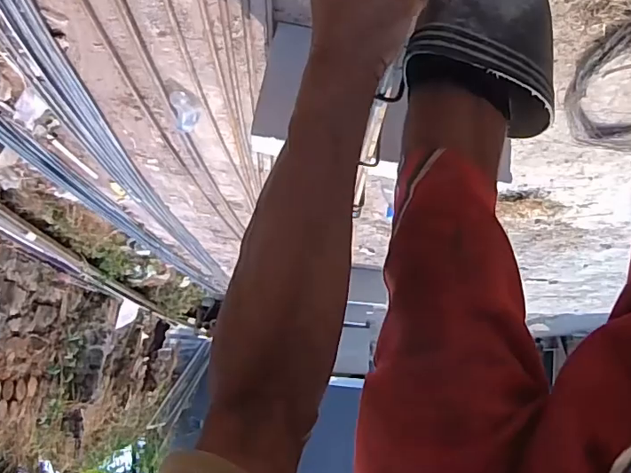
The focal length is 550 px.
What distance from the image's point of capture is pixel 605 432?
34.2 centimetres

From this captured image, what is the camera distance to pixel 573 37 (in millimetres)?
827

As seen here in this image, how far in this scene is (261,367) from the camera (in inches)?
11.76

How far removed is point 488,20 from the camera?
0.424m

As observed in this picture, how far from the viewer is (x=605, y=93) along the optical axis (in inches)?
36.69
